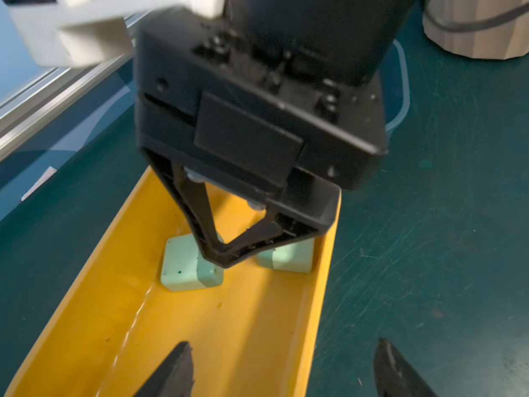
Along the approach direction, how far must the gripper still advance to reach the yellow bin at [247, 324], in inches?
3.2

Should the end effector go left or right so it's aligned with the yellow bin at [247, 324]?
left

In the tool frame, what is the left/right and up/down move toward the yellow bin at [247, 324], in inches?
left 1.1, down 3.9

